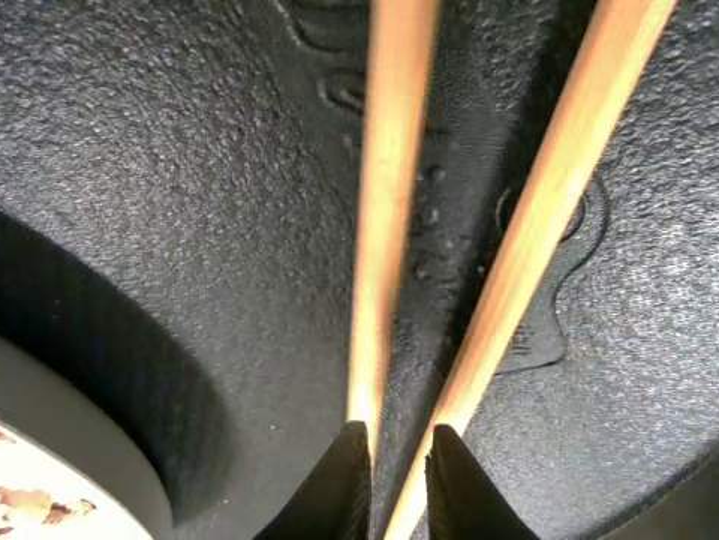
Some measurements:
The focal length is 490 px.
The z-distance from the camera to point (x=167, y=153) is 8 cm.
A straight line from point (x=167, y=153) to point (x=226, y=395) would be 6 cm long.
Between point (x=602, y=65) and point (x=56, y=318), the greater distance from the camera belongs to point (x=56, y=318).
Seen from the camera, point (x=388, y=372) lies at a depth of 10 cm.
